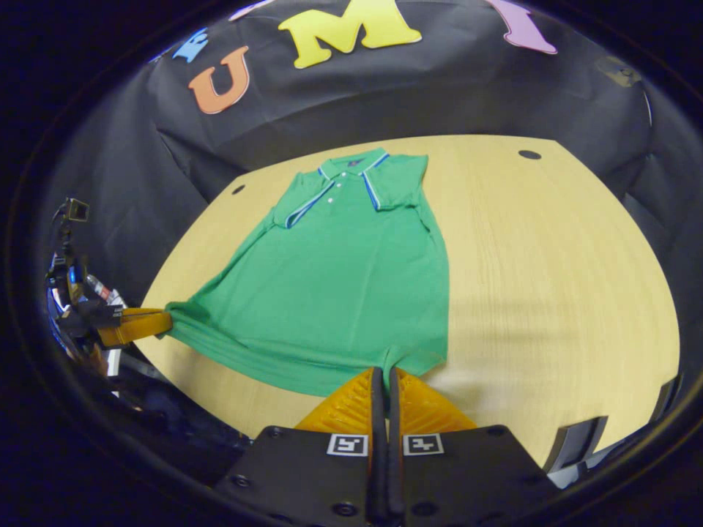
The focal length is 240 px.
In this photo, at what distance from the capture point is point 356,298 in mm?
266

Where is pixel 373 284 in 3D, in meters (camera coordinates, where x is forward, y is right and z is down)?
(0.272, 0.025, 0.028)

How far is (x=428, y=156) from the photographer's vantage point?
0.458 meters

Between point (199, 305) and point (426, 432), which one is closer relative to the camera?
point (426, 432)

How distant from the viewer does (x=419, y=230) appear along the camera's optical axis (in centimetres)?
30.5

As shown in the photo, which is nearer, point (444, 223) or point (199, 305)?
point (444, 223)

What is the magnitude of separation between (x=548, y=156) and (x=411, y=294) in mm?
517

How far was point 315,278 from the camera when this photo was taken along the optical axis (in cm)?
30.6

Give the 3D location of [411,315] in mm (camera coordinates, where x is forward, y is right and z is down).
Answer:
(229, 61, 61)

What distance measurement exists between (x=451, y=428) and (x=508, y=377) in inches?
5.40

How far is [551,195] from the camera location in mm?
269

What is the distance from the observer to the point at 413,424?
7.4cm

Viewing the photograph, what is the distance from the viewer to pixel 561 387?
11.7 centimetres

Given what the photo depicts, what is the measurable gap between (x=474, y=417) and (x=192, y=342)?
0.368 m

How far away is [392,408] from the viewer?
0.293 ft

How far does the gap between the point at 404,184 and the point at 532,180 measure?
9.69 inches

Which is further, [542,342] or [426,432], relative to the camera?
[542,342]
